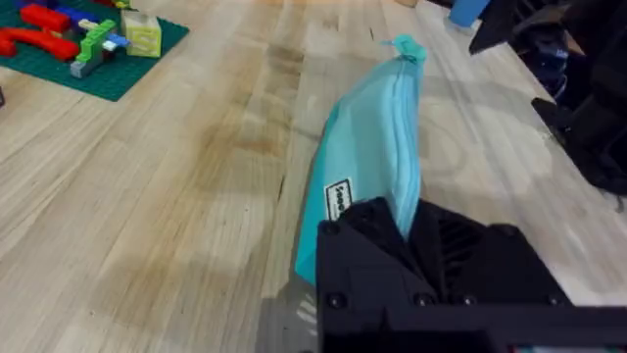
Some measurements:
**Question:** Where along the depth axis is the spot at (72, 270), counting from the camera (centimeters)?
**Answer:** around 19.3cm

**Question:** Next: the spot at (526, 87) or the spot at (81, 195), which is closer to the camera?
**Answer:** the spot at (81, 195)

**Question:** Tell me which of the spot at (29, 230) and the spot at (621, 92) is more distant from the lens.
**Answer:** the spot at (621, 92)

**Question:** The spot at (27, 87) — depth (centimeters)?
**Answer:** around 27.5cm

**Question:** How far does the camera sit from the spot at (563, 281) (centimeters)?
**Answer:** around 30.5cm

